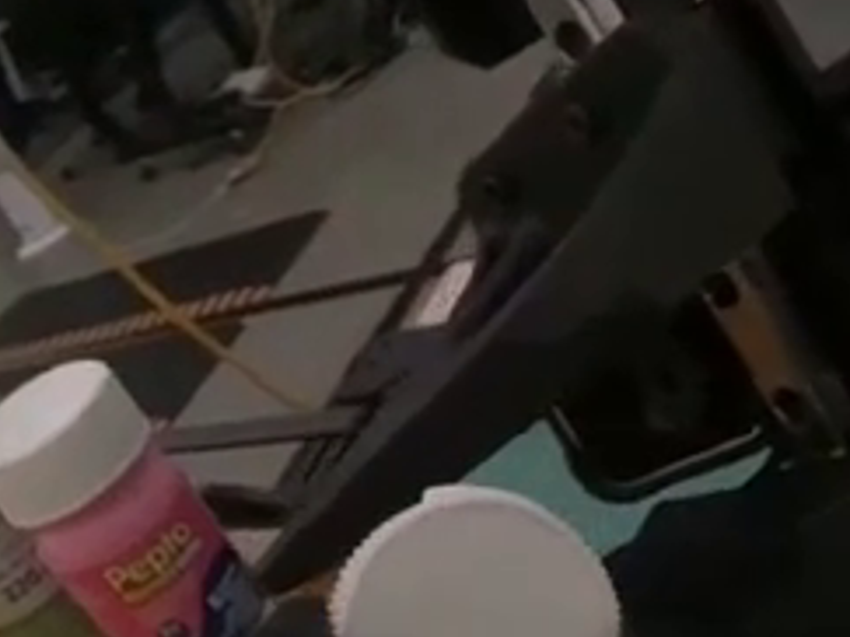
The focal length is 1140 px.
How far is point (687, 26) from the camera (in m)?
0.136
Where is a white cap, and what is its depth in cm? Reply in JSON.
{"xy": [473, 603], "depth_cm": 9.8}
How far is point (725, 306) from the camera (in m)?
0.165
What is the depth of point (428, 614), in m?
0.098
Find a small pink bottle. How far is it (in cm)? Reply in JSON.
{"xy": [75, 477], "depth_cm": 24.0}
